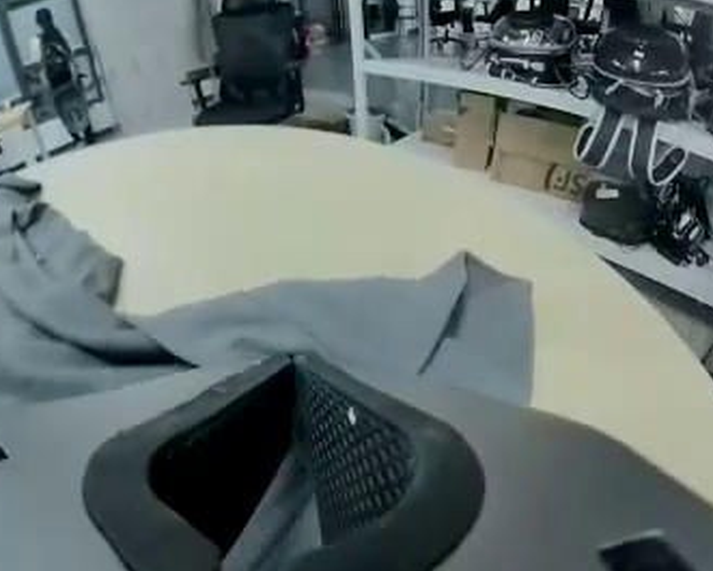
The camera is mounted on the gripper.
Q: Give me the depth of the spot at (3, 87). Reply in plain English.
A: Maybe 1.81 m.
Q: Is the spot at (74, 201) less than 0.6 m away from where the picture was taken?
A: yes
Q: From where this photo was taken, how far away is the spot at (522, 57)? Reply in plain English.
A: About 0.88 m.
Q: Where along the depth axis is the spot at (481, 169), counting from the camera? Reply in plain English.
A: About 1.39 m.
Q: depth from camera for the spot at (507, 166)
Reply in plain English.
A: Somewhere near 1.27 m.
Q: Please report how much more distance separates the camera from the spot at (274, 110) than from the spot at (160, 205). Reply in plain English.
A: The gap is 1.11 m.
